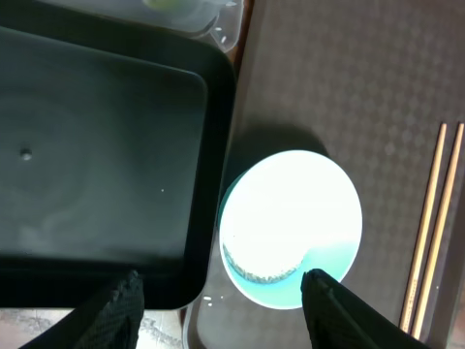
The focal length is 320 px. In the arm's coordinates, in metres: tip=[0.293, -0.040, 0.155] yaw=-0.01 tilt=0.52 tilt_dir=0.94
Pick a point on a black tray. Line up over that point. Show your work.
Black tray: at (70, 103)
Where the gripper would land: (154, 208)
Offset right in the image ≈ -0.061 m
Offset up in the image ≈ 0.079 m
Image right, in the arm's axes = (cos(yaw), sin(yaw)) = (cos(-0.01), sin(-0.01)) = (1.000, -0.010)
Image up, in the arm's axes = (-sin(yaw), cos(yaw)) = (0.010, 1.000)
Move = offset right × image right + offset up × image up = -0.061 × (1.000, -0.010) + 0.079 × (0.010, 1.000) = (-0.060, 0.080) m
Goal = tip + move = (0.293, -0.040) + (-0.060, 0.080) = (0.233, 0.040) m
Length of the move = √((-0.060)² + 0.080²) = 0.100 m
Lined up before moving (within 0.02 m)? 0.100 ≥ 0.02, so no
